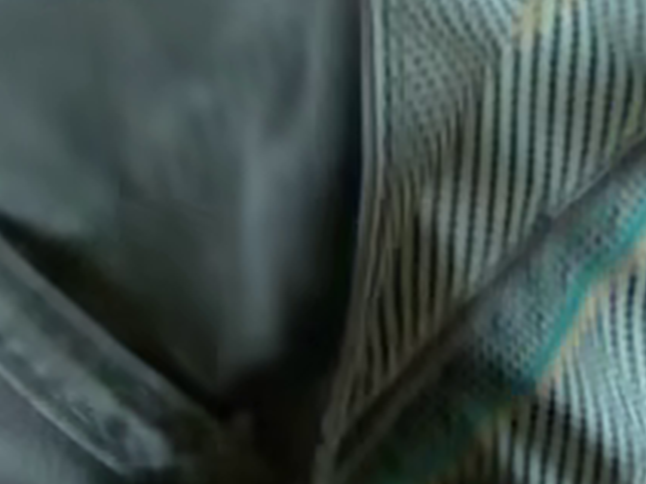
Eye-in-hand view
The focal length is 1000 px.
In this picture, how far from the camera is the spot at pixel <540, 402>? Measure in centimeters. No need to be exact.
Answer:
That's 11cm.
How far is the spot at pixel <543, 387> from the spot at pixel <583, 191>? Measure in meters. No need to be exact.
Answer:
About 0.02m apart.
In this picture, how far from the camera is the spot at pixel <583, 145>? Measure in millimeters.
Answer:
Depth: 106mm.
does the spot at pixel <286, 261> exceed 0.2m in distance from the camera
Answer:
no
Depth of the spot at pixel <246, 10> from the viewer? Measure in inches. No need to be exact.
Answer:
4in, roughly.
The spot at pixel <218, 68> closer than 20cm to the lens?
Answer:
yes
